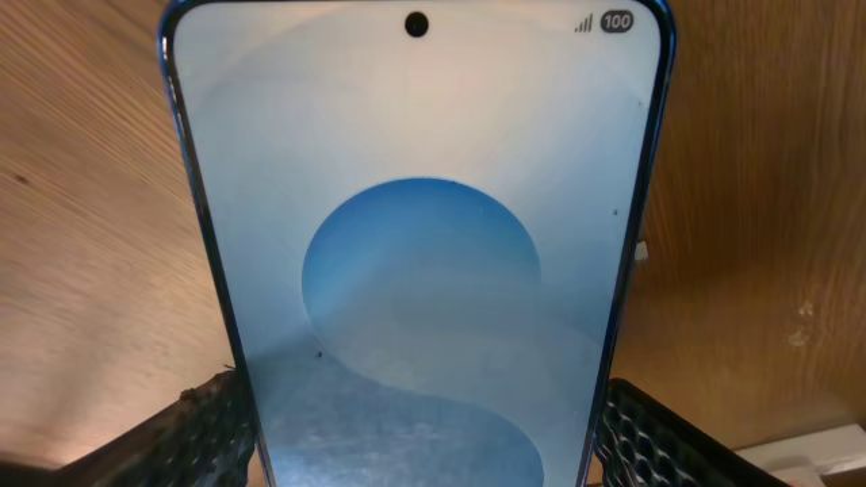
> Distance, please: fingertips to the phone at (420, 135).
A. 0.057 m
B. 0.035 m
A
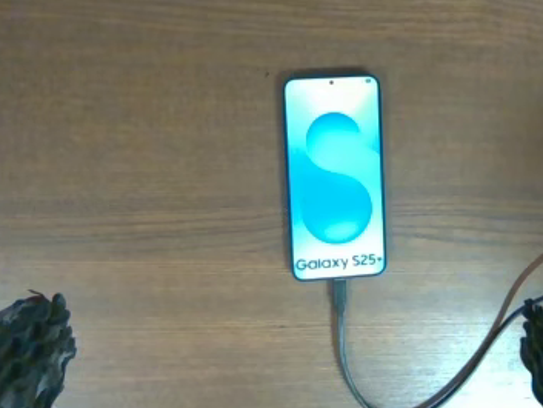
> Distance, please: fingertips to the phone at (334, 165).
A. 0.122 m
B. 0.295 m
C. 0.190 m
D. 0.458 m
B
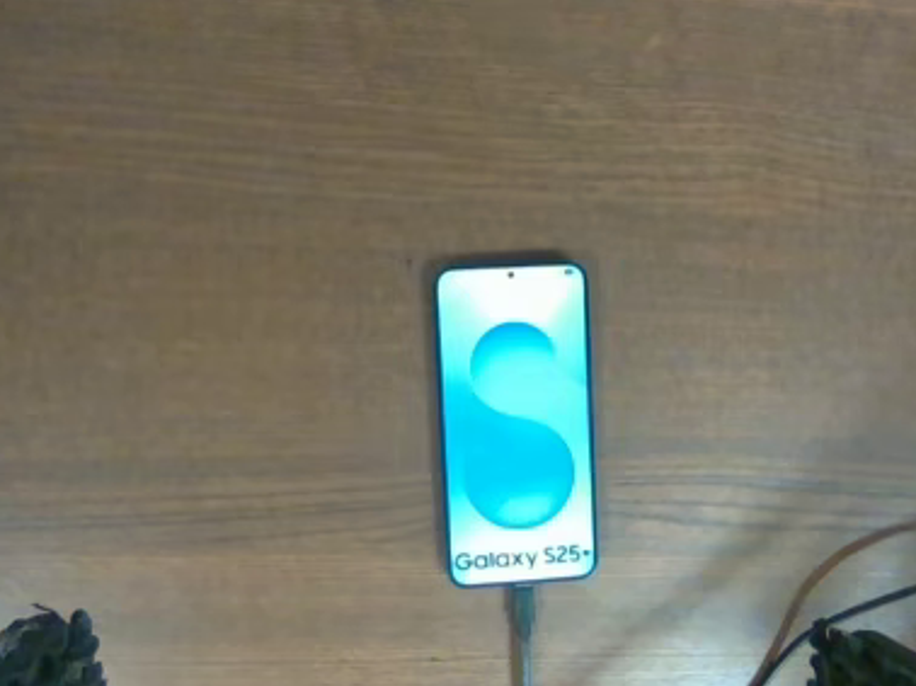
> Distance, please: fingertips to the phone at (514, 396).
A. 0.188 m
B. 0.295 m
B
